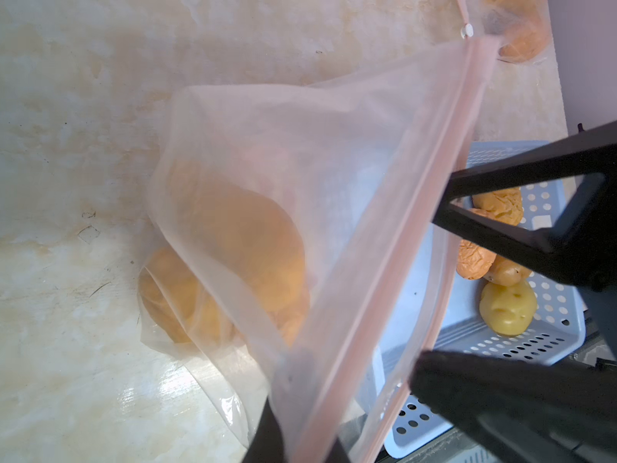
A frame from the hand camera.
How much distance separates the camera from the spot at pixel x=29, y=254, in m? Estimated at 0.188 metres.
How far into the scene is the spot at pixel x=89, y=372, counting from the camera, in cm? Roughly 20.2 centimetres.
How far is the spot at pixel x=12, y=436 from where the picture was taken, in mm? I'd say 181 millimetres.
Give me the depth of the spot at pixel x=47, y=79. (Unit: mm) It's about 196 millimetres away.
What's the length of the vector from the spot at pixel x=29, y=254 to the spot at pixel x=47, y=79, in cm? Approximately 13.6 centimetres.
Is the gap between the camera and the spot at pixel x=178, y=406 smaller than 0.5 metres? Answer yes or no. Yes
